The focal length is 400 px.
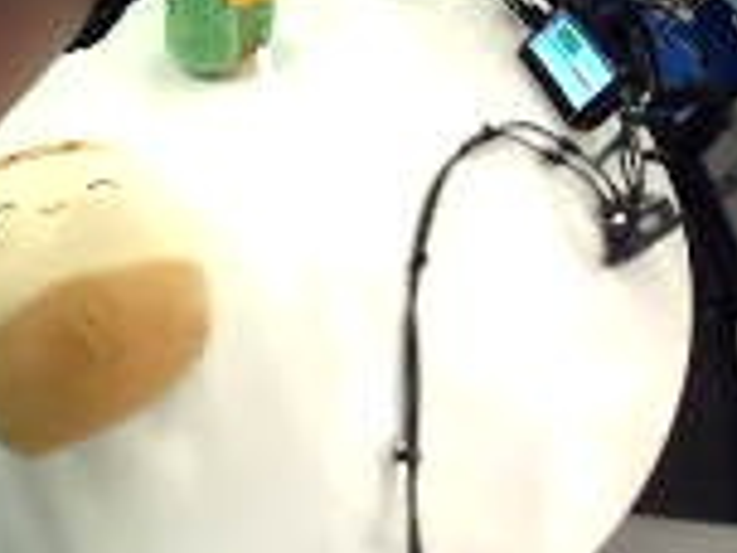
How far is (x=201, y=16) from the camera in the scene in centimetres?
20.1

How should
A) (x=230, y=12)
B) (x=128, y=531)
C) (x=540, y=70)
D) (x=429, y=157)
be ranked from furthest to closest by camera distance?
(x=540, y=70) → (x=429, y=157) → (x=230, y=12) → (x=128, y=531)

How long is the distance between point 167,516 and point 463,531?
16.4cm

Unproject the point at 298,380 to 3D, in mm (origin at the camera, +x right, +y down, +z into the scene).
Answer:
(-37, 54, 200)

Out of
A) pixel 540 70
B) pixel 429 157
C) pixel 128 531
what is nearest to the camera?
pixel 128 531

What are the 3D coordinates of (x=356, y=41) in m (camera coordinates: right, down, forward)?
(-0.012, -0.215, 0.324)

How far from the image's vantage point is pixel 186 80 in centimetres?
25.2

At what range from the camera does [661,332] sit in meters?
0.325

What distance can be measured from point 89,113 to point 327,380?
0.245 metres

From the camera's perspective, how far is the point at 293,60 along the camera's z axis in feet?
0.952

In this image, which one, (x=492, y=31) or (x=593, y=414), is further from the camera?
(x=492, y=31)

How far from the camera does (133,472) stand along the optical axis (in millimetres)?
157

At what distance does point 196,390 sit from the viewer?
0.596ft

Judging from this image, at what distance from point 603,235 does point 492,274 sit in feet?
0.515

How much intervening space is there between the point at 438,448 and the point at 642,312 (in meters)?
0.257

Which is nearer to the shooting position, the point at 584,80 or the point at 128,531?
the point at 128,531

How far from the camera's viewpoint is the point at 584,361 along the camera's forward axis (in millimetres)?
272

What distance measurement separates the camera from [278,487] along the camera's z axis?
0.573ft

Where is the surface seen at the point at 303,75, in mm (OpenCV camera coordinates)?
(-51, -159, 286)

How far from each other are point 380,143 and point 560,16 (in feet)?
0.954

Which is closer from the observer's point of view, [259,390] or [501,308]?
[259,390]

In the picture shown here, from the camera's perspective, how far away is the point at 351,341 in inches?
8.52

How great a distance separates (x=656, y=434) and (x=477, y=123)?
32.4 centimetres
